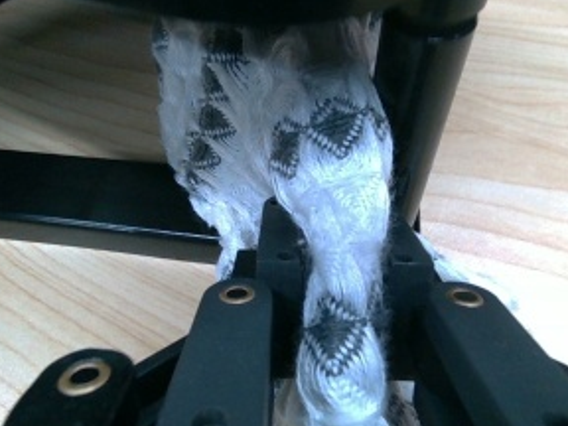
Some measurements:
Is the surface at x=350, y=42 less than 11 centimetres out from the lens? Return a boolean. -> true
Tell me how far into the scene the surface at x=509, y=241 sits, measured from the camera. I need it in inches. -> 5.2 inches or so.
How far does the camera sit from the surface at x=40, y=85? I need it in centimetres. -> I'd say 18.9 centimetres.
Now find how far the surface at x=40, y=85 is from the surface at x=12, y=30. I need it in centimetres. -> Estimated: 5.4 centimetres.
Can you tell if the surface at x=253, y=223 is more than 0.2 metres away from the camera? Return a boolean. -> false
